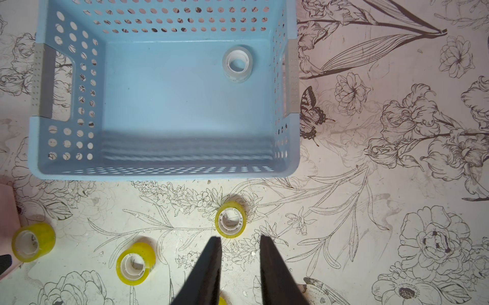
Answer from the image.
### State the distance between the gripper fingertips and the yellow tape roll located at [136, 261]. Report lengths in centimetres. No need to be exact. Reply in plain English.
Distance from the fingertips to the yellow tape roll located at [136, 261]: 26cm.

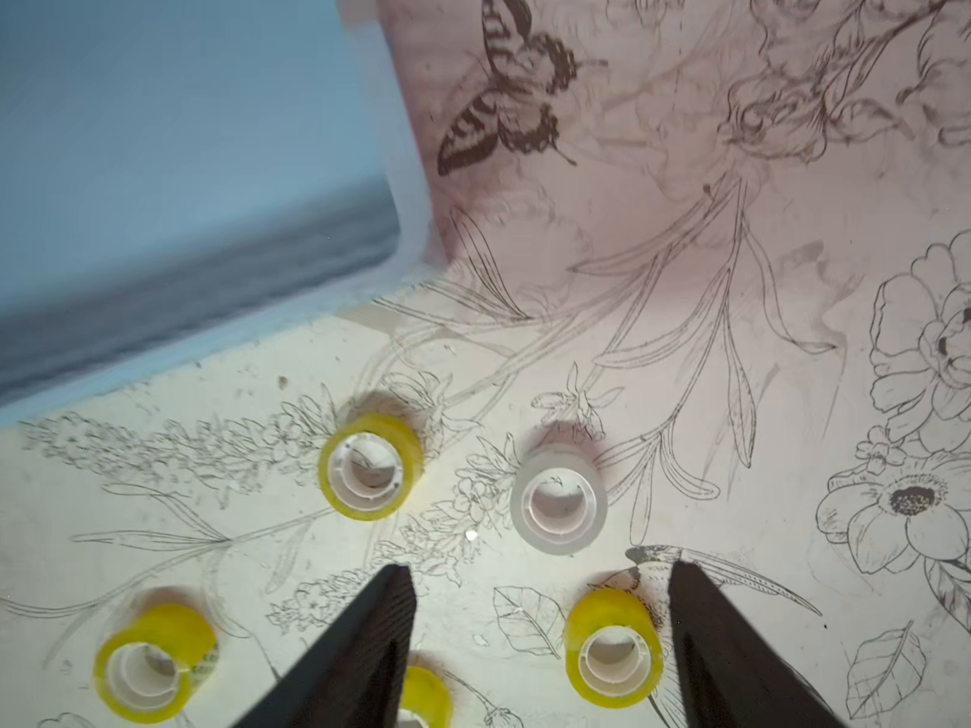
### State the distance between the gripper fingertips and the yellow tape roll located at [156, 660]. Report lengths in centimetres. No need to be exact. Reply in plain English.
Distance from the fingertips to the yellow tape roll located at [156, 660]: 26cm.

